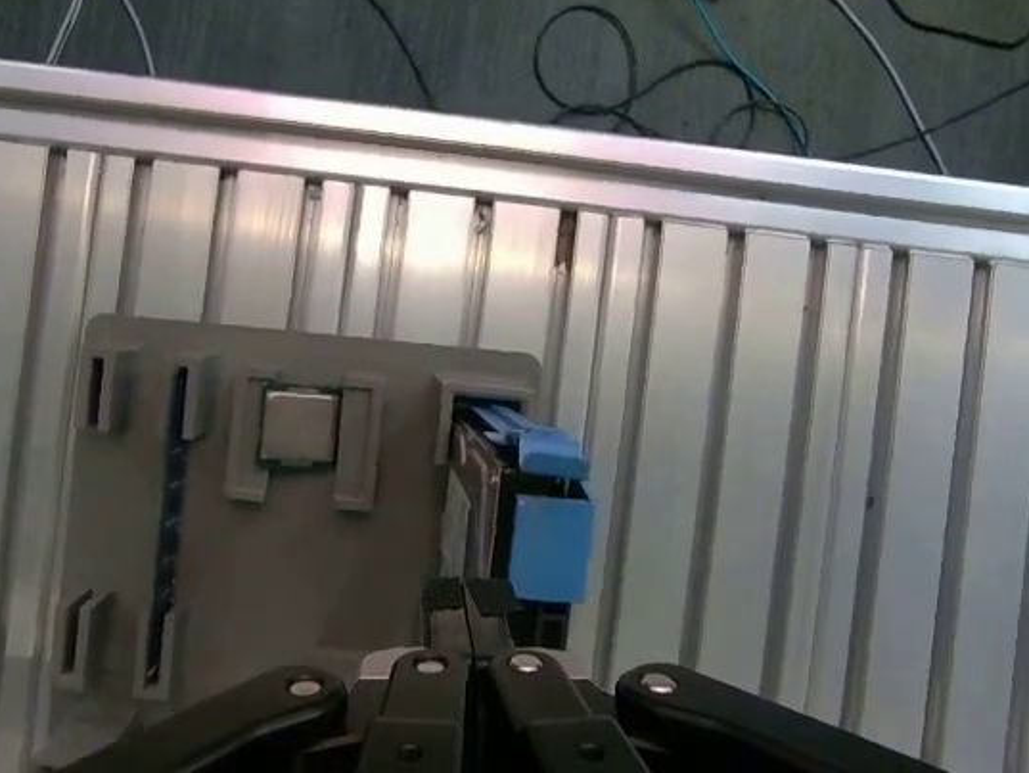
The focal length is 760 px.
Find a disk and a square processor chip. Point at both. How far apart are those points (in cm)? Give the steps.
Disk: at (547, 524), depth ≈ 19.4 cm
Square processor chip: at (301, 422), depth ≈ 33.3 cm
Offset across the image ≈ 8.3 cm
Depth offset = 33.3 - 19.4 = 13.9 cm
Straight-line distance = √(offset across the image² + depth offset²) = √(8.3² + 13.9²) = 16.2 cm
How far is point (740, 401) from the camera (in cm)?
35.7
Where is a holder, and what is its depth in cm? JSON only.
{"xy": [303, 589], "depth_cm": 34.0}
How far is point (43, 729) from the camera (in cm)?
34.6
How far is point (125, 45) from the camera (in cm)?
119.8
